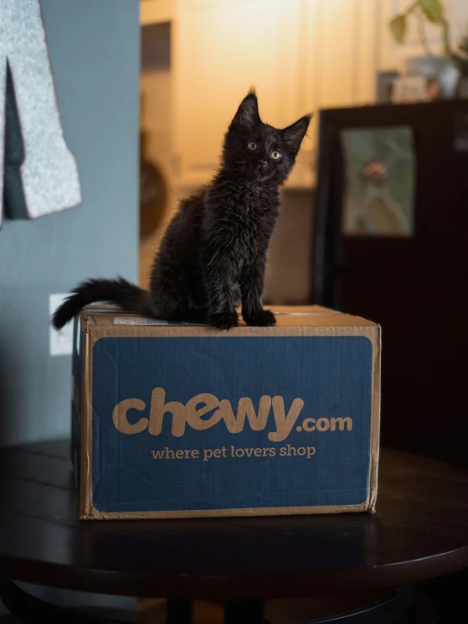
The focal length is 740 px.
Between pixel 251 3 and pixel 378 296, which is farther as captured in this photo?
pixel 251 3

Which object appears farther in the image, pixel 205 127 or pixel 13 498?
pixel 205 127

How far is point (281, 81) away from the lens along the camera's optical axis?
3.89 meters

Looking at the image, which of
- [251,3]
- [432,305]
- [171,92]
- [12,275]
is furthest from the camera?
[171,92]

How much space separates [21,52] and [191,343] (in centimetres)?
70

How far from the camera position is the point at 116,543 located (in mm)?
870

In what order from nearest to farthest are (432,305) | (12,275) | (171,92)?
(12,275) < (432,305) < (171,92)

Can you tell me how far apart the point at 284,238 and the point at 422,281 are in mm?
1374

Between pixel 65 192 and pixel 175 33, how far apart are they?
10.2ft

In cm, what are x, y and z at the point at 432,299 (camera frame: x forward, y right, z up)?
(260, 70, 4)

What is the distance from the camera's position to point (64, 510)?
39.0 inches

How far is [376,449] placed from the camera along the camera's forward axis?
1004mm

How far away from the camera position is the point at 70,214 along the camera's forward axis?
145cm

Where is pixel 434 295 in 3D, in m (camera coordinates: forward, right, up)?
(2.59, 0.70, 0.06)

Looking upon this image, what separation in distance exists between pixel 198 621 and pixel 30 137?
118cm

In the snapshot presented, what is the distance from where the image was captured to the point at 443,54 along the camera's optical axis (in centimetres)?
308

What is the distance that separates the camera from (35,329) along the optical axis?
4.65ft

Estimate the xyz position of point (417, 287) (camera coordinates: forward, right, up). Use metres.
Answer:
(2.62, 0.65, 0.09)

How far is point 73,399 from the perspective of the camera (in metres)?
1.17

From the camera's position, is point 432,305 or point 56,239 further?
point 432,305

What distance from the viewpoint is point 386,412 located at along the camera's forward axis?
8.84 feet

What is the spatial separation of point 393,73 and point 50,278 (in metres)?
2.41

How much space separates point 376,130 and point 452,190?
374mm
